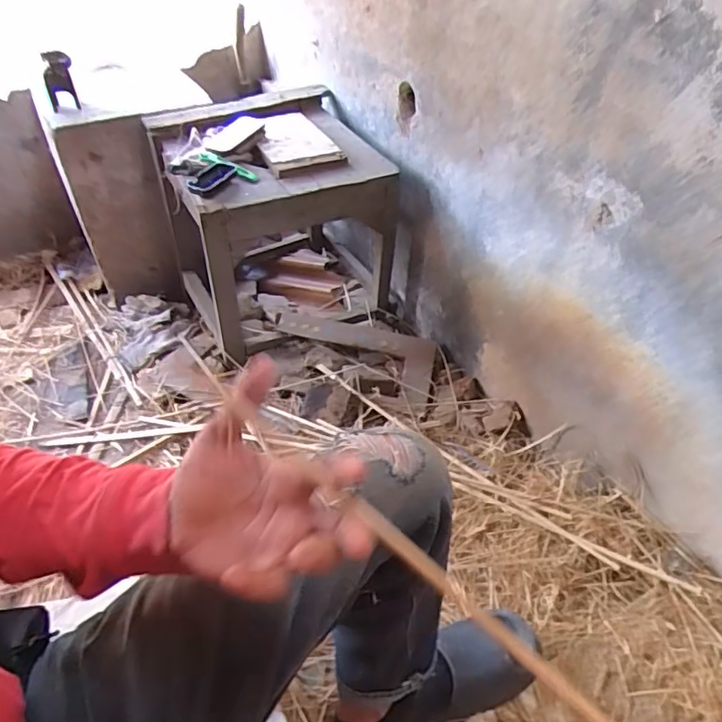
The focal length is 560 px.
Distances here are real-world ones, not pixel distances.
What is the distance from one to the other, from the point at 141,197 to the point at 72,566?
1.13m

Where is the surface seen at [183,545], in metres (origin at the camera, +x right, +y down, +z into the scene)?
(-0.119, 0.124, 0.375)

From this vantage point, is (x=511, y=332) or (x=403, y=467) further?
(x=511, y=332)

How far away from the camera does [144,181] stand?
1.31 m

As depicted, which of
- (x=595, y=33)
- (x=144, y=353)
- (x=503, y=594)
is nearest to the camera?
(x=595, y=33)

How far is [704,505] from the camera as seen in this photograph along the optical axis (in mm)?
858

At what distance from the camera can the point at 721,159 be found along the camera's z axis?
0.66 m

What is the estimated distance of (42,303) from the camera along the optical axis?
1543 mm

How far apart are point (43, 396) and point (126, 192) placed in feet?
1.69

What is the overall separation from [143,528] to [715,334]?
2.393ft

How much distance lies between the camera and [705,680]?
0.79 meters

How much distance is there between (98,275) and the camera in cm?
158.8

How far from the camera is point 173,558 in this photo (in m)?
0.38

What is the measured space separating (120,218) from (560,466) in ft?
3.94

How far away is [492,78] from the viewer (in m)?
0.94

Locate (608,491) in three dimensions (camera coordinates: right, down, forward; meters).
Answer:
(0.440, 0.232, 0.997)

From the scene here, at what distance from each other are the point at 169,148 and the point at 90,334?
502 millimetres

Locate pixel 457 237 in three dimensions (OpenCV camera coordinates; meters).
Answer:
(0.197, -0.253, 1.147)

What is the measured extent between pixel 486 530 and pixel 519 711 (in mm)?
284

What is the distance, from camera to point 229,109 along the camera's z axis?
4.521 ft

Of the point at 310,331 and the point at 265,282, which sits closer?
the point at 310,331

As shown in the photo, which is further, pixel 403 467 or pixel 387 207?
pixel 387 207

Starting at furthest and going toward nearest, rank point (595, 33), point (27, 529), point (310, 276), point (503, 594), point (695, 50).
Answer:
1. point (310, 276)
2. point (503, 594)
3. point (595, 33)
4. point (695, 50)
5. point (27, 529)
